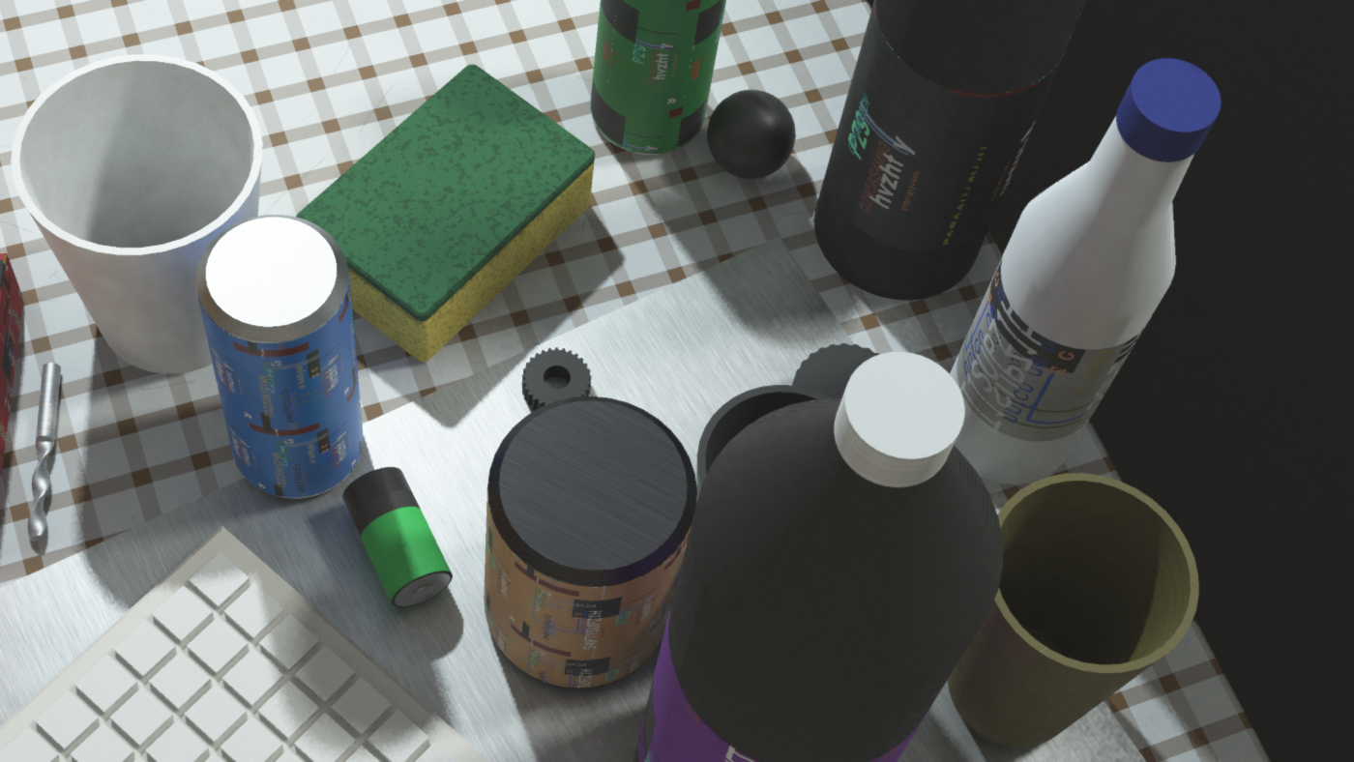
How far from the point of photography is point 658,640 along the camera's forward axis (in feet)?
2.52

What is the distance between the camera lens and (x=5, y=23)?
0.90 metres

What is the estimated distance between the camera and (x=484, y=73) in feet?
2.82

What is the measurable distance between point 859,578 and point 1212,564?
85.0 centimetres

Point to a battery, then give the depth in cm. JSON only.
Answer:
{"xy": [397, 537], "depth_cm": 76.5}

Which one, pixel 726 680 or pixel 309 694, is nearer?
pixel 726 680

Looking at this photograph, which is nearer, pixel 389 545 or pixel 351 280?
pixel 389 545

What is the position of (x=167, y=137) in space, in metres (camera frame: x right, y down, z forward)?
(-0.204, -0.098, 0.791)

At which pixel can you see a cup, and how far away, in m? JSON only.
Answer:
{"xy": [139, 189], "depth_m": 0.811}

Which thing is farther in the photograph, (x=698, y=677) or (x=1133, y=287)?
(x=1133, y=287)

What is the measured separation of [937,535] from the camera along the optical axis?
0.51 metres

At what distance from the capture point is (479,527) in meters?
0.80

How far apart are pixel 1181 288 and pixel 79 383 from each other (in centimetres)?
71.2

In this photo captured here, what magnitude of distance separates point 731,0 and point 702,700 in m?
0.45

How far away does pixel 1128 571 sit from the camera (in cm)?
73.2

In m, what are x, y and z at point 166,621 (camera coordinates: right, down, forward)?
(-0.194, 0.091, 0.748)

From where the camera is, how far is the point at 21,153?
2.401 feet

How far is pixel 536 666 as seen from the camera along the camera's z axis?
2.474ft

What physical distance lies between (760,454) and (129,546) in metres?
0.34
